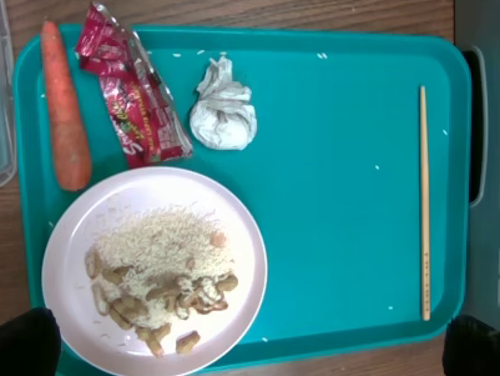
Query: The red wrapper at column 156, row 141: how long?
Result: 12.2 cm
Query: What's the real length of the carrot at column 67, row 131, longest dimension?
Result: 12.7 cm
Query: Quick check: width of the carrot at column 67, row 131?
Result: 2.3 cm
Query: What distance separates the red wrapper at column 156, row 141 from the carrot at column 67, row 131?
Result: 6.7 cm
